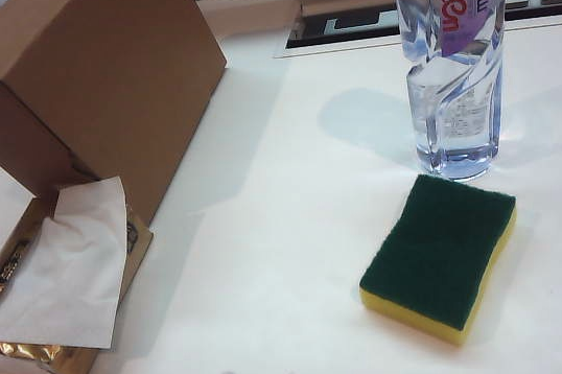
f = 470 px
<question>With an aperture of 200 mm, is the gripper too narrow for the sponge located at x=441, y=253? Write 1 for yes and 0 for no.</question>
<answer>0</answer>
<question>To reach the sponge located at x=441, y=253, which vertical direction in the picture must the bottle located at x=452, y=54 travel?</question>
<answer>Down</answer>
